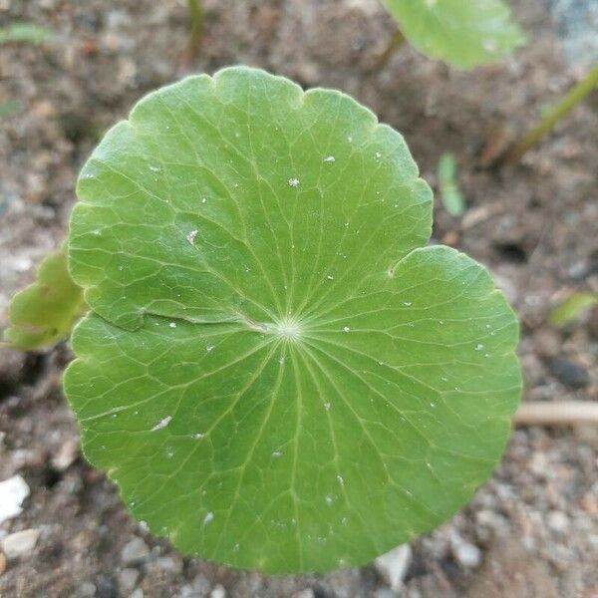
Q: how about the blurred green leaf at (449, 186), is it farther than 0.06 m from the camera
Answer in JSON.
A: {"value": true}
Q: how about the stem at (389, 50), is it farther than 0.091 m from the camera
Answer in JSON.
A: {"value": true}
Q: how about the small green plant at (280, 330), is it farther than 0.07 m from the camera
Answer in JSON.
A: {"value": true}
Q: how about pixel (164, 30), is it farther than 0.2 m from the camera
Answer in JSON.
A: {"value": false}
